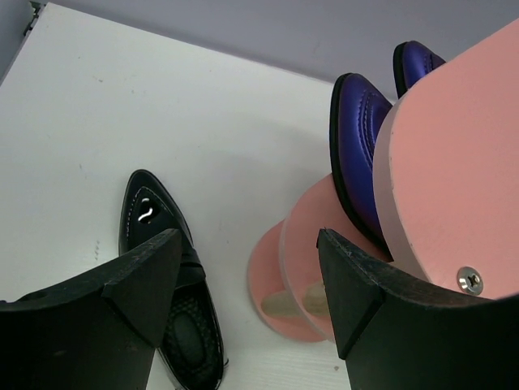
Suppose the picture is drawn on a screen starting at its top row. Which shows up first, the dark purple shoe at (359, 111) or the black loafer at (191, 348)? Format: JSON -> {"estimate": "the dark purple shoe"}
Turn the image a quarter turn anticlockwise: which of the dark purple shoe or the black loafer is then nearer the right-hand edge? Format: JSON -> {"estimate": "the black loafer"}
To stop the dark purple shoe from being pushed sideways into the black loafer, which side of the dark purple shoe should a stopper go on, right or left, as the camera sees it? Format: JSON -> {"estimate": "left"}
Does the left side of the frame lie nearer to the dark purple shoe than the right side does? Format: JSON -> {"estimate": "no"}
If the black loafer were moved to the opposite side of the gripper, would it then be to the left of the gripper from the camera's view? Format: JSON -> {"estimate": "no"}
